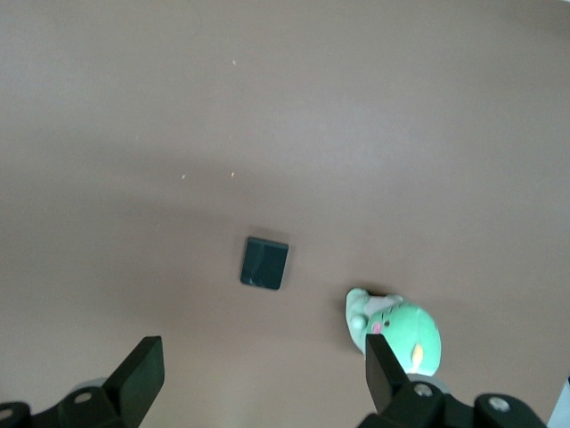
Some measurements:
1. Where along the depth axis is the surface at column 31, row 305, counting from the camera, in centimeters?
62.5cm
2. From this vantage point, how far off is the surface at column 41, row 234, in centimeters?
60.0cm
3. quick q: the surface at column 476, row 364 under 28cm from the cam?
no
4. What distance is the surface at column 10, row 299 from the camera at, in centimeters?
62.3cm
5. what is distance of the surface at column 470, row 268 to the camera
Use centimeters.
60.9cm
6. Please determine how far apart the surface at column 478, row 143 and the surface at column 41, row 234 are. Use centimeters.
76.7cm
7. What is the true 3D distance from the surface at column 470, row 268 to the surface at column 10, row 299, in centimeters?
83.4cm
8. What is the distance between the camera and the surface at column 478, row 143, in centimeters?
56.8cm
